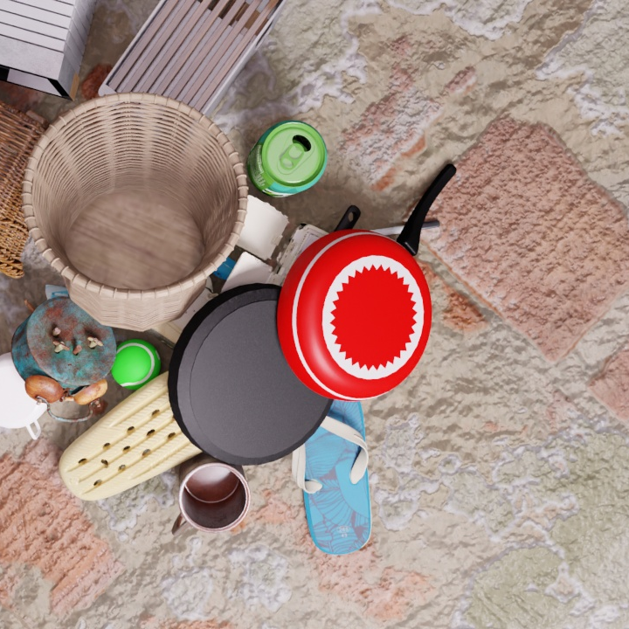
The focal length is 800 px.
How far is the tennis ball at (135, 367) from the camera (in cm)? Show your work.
Opposite edges: (134, 338), (134, 389)
Real size across the view: about 6.6 cm
Size in the image = 389 - 338 = 51 px
Distance = focal length * real size / size in the image = 800 * 6.6 / 51 = 103.5 cm
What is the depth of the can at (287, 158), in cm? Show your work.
Opposite edges: (247, 158), (327, 158)
Real size across the view: about 9.8 cm
Size in the image = 327 - 247 = 80 px
Distance = focal length * real size / size in the image = 800 * 9.8 / 80 = 98.0 cm
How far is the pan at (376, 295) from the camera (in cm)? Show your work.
Opposite edges: (452, 165), (310, 389)
Real size across the view: about 32.6 cm
Size in the image = sqrt((452 - 310)^2 + (389 - 165)^2) = 265 px
Distance = focal length * real size / size in the image = 800 * 32.6 / 265 = 98.4 cm
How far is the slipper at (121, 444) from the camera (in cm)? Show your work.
Opposite edges: (61, 479), (173, 417)
Real size across the view: about 16.7 cm
Size in the image = sqrt((173 - 61)^2 + (479 - 417)^2) = 128 px
Distance = focal length * real size / size in the image = 800 * 16.7 / 128 = 104.4 cm
